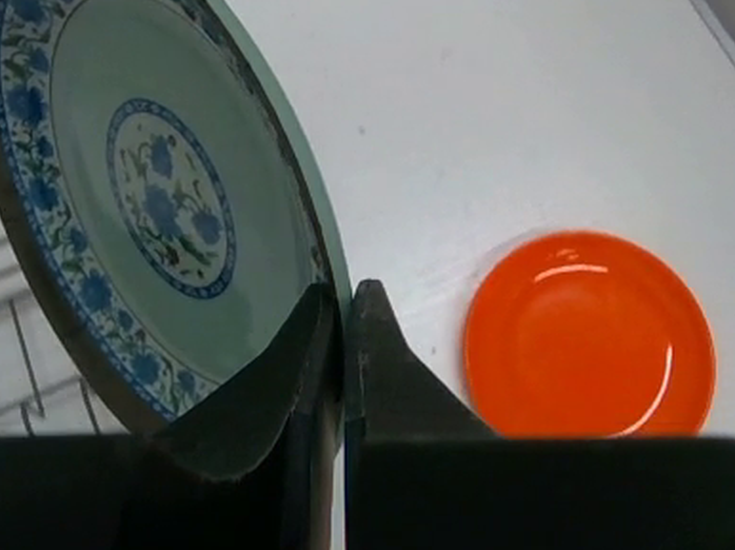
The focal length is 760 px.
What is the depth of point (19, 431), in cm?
44.3
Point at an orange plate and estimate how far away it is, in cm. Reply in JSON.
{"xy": [589, 343], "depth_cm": 46.1}
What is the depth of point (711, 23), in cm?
55.3
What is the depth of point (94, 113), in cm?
18.7
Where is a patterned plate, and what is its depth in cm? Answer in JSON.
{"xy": [166, 210], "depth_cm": 18.6}
